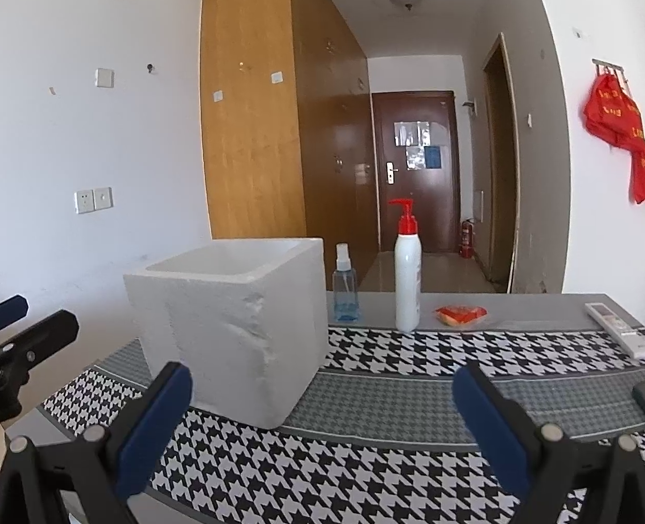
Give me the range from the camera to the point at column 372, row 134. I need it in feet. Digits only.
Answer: 11.9
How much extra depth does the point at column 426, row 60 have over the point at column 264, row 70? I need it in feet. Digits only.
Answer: 6.0
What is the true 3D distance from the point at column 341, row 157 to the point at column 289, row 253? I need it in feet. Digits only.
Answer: 6.8
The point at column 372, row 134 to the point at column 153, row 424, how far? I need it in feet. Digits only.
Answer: 13.0
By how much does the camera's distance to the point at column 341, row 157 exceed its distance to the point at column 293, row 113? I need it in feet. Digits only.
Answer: 2.6
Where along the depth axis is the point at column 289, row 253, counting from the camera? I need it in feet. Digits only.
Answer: 1.1
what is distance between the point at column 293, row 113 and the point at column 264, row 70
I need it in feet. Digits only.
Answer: 1.0
